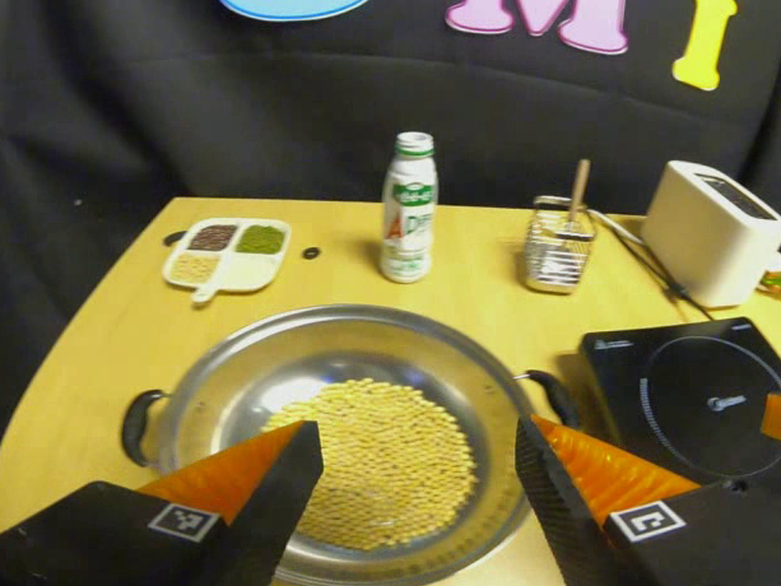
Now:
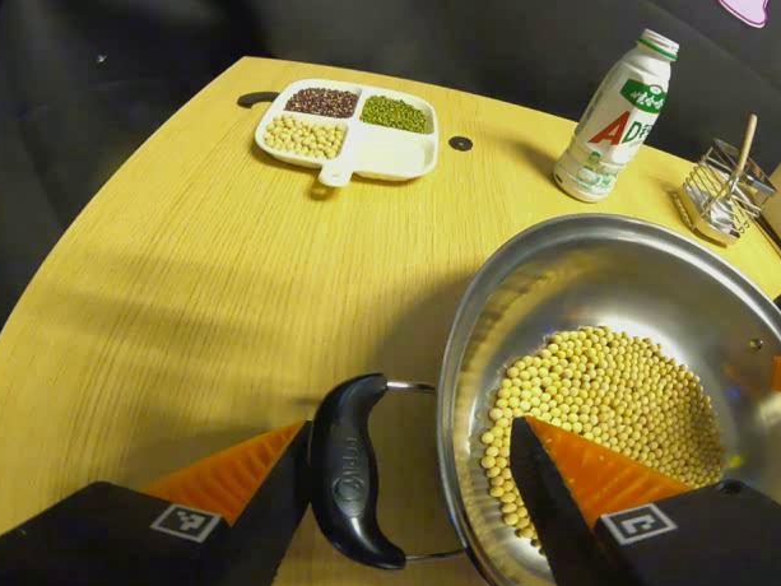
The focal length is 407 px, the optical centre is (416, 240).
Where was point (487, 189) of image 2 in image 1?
[318, 286]
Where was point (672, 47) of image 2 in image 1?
[421, 146]
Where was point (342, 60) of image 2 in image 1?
[243, 191]
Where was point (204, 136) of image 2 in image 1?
[140, 269]
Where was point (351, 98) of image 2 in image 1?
[233, 231]
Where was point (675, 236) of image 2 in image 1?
[400, 308]
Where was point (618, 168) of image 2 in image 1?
[417, 253]
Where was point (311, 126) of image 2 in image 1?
[200, 259]
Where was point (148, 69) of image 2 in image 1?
[113, 209]
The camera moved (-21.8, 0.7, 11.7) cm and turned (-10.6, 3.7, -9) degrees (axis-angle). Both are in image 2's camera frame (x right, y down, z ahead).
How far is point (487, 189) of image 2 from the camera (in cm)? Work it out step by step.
In image 1: (318, 286)
Lens distortion: too large to triangulate
Depth ≈ 36.8 cm
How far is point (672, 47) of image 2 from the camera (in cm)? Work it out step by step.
In image 1: (421, 146)
Lens distortion: too large to triangulate
Depth ≈ 27.3 cm
